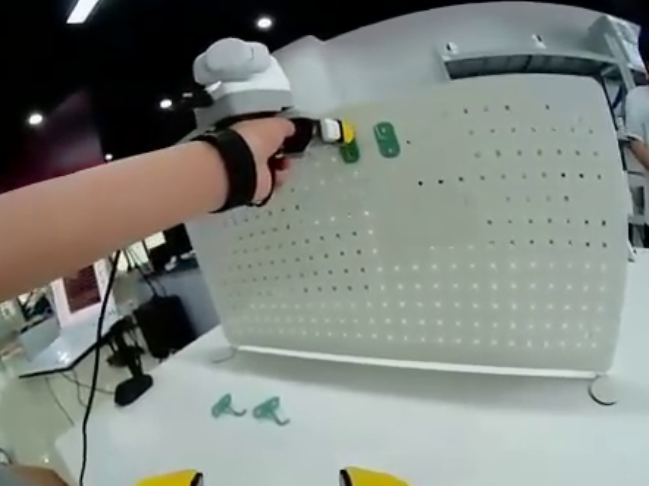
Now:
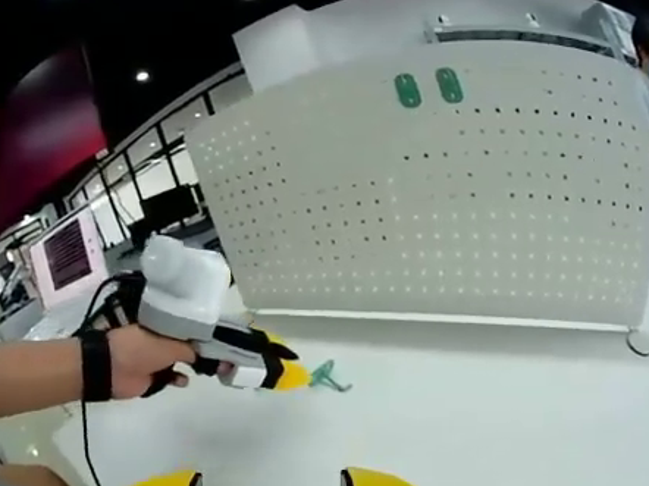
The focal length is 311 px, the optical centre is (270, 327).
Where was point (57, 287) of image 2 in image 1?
[72, 310]
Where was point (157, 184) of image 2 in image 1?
hidden
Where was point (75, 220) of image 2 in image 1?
hidden
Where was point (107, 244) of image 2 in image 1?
[132, 264]
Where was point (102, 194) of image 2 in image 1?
hidden
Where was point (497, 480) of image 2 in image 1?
out of view
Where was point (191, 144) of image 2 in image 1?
hidden
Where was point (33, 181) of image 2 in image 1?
hidden
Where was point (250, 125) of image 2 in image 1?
hidden
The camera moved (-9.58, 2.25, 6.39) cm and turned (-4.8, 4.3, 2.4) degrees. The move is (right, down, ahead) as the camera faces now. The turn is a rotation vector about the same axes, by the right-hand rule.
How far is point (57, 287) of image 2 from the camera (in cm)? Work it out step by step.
Match in image 1: (72, 310)
Lens distortion: too large to triangulate
Depth by eye ≈ 75.3 cm
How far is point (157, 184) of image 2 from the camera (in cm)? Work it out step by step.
Match in image 1: hidden, so can't triangulate
Depth by eye ≈ 445.7 cm
